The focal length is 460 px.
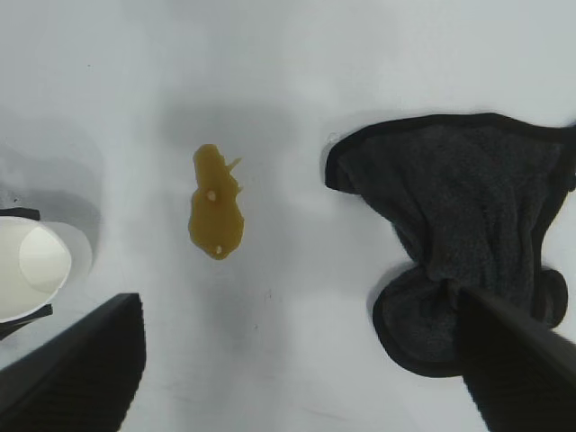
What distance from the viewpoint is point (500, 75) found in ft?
0.873

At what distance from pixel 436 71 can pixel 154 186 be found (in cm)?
20.5

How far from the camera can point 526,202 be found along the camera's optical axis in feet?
0.822

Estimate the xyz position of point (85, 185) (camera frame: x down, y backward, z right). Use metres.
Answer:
(-0.015, -0.352, -0.156)

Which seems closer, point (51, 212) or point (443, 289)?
point (443, 289)

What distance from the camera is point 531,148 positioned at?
25.3 centimetres

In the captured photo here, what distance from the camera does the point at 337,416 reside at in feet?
0.913

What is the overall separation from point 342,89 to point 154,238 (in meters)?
0.168

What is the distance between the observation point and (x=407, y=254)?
274 mm

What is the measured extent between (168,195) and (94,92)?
10.5 centimetres

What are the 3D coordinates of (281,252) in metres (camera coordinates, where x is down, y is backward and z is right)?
(0.031, -0.301, -0.006)

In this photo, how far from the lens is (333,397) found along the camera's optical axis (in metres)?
0.280

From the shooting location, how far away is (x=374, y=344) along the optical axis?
0.904 ft

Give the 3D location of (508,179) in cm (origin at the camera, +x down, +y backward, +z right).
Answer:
(-1.4, -25.3, 11.9)

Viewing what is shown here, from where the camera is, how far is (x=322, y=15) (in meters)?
0.306

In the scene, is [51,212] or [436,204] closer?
[436,204]

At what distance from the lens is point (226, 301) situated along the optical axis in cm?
31.1

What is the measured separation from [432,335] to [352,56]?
17.6cm

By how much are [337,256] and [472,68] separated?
0.450 ft

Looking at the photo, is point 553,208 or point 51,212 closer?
point 553,208

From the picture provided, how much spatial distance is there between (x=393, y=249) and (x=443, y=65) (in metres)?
0.114
